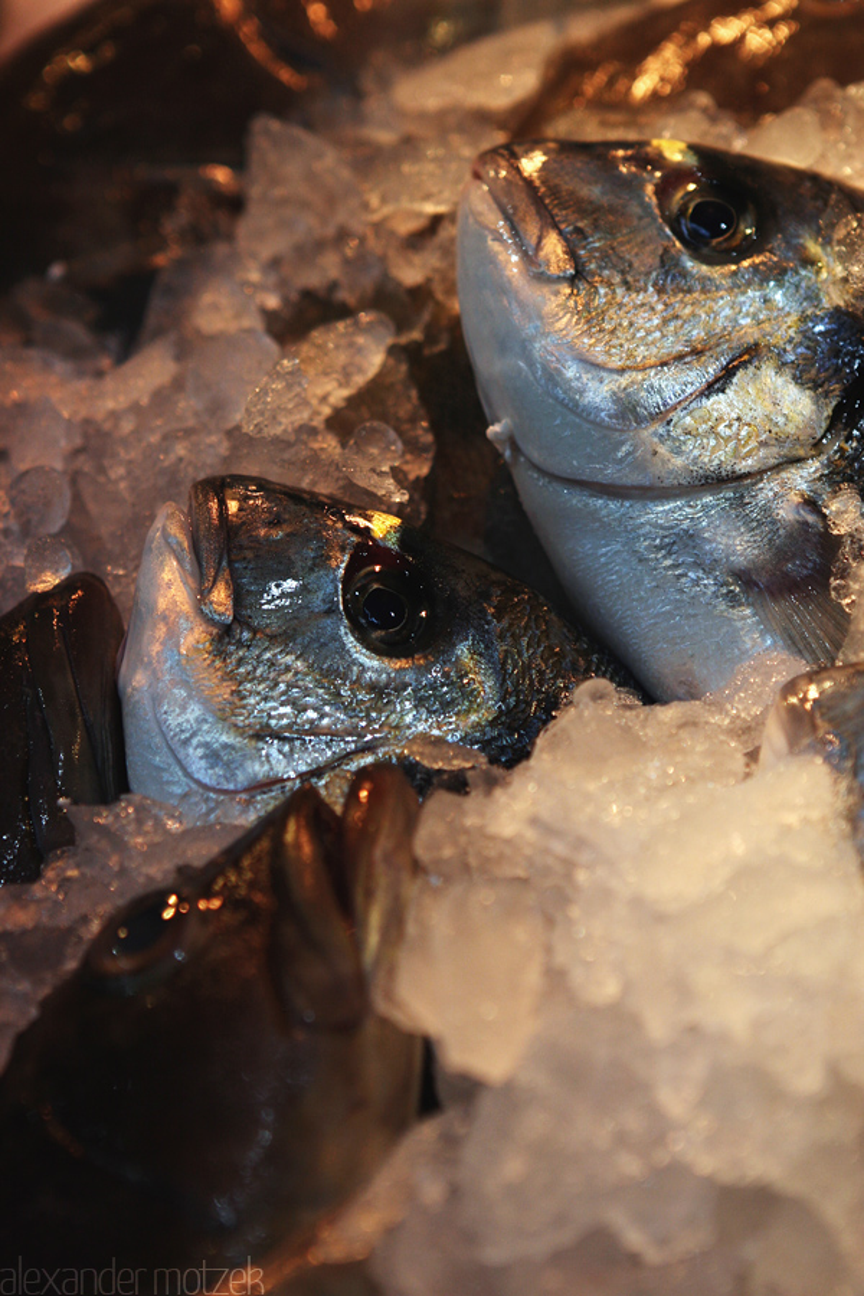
The depth of the fish at (323, 650) is 172 mm.
